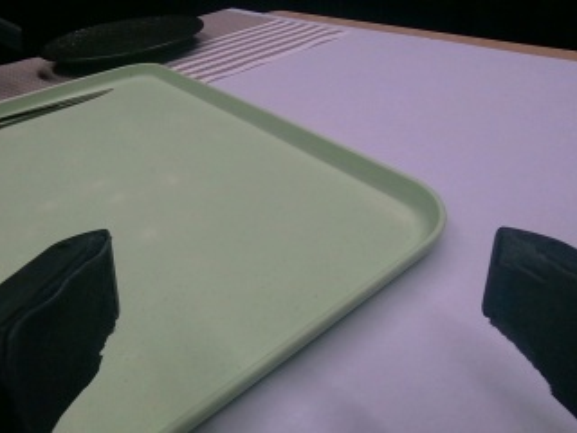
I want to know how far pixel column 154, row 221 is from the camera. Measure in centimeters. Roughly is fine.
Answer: approximately 21 centimeters
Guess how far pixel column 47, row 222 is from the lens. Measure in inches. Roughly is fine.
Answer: approximately 8 inches
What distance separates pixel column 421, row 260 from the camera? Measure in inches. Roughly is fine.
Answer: approximately 7 inches
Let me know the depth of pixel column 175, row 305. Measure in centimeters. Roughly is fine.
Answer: approximately 16 centimeters
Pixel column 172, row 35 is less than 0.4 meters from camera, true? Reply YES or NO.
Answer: NO
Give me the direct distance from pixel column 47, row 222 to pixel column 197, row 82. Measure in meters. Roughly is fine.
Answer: approximately 0.19 meters
